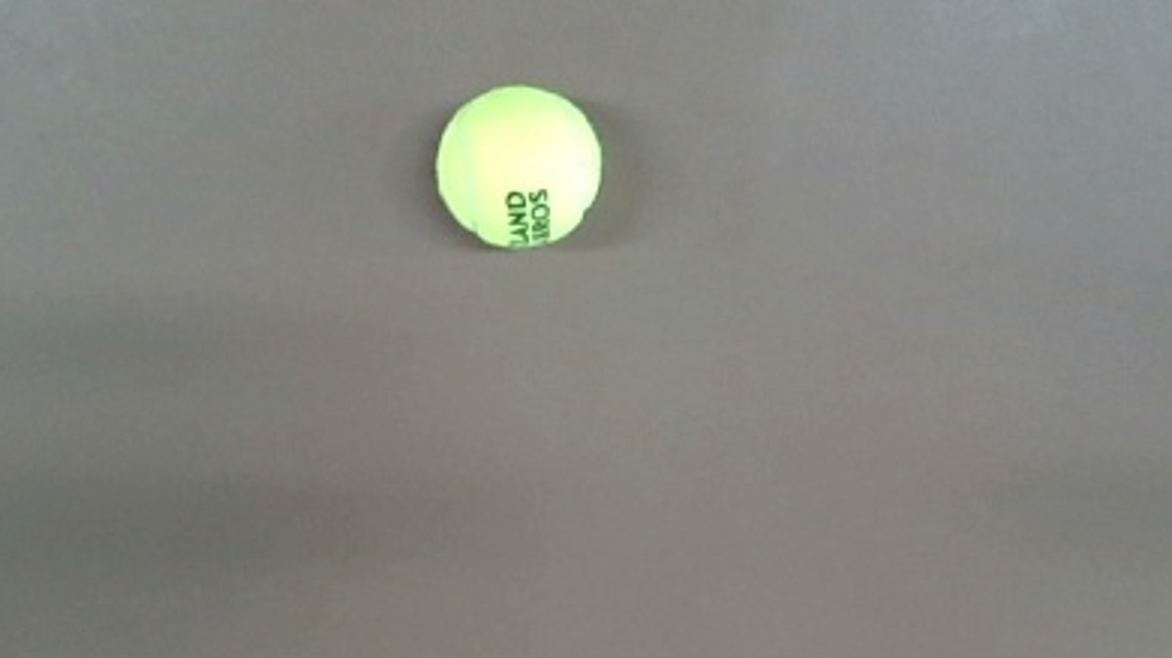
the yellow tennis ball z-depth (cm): 47
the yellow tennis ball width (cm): 7
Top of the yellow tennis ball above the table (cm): 6
